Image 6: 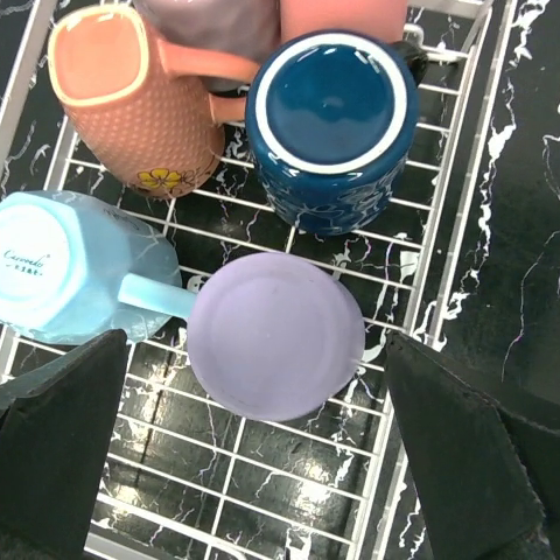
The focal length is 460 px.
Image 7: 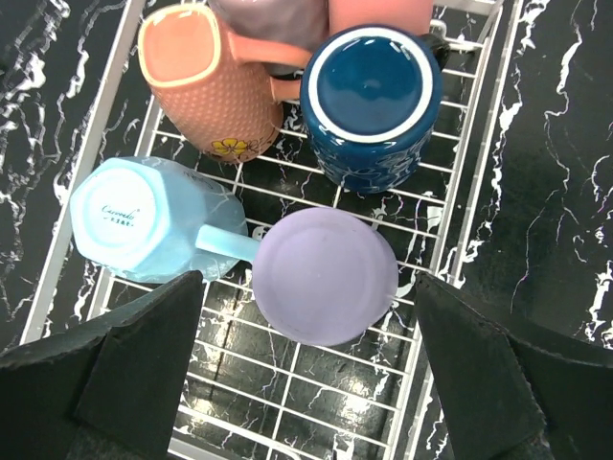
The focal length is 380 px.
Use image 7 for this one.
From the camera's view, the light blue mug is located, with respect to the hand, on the left.
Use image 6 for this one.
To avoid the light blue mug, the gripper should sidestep right.
